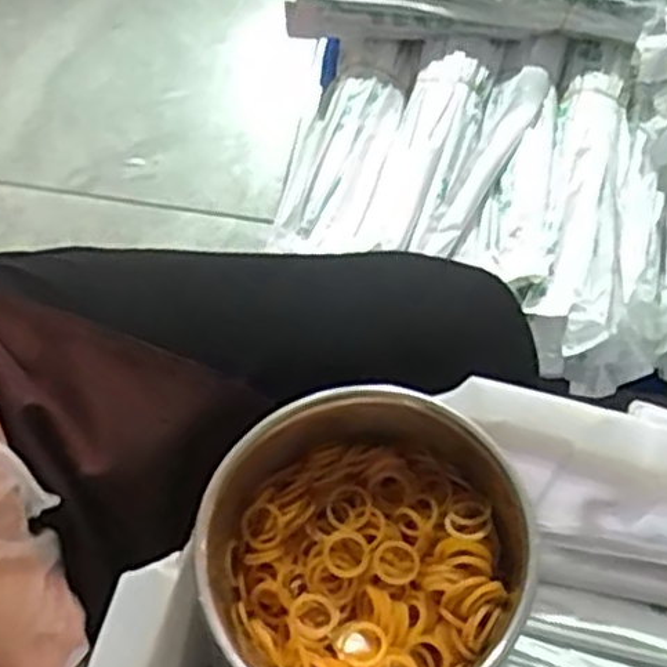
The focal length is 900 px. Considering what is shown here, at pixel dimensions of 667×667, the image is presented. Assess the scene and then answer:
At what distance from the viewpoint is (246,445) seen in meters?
0.377

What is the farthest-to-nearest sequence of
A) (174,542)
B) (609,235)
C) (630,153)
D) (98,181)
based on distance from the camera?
(98,181) → (630,153) → (609,235) → (174,542)

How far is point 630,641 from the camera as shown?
1.288 ft

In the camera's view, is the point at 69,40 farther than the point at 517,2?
Yes

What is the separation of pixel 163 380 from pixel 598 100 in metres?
0.431

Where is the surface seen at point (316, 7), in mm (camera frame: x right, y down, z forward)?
(-12, -238, 675)

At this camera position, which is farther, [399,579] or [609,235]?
[609,235]

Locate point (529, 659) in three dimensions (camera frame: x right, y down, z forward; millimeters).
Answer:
(88, 146, 396)

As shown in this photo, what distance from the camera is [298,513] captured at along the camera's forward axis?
39.1 cm

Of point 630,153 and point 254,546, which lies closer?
point 254,546

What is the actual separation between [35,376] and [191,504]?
0.084 m

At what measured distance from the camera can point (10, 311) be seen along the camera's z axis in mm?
387

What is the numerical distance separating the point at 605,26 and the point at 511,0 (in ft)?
0.229

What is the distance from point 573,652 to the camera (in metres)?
0.395

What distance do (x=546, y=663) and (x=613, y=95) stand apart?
0.429m

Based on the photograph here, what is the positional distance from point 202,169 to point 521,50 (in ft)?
1.289

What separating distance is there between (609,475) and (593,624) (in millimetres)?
70

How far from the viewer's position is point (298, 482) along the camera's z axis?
0.397m

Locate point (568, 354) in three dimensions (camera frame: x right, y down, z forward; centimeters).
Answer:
(14.3, 1.3, 55.0)

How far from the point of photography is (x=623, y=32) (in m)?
0.651

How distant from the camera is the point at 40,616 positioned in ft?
1.069

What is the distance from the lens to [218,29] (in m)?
1.055

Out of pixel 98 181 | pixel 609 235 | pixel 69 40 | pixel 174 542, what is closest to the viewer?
pixel 174 542
